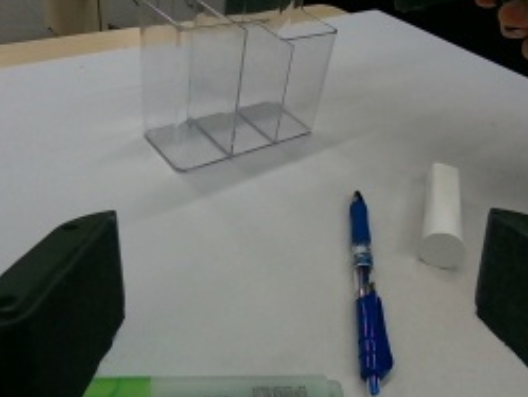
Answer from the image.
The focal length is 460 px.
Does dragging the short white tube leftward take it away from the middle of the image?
No.

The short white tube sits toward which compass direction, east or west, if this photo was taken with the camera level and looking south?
West.

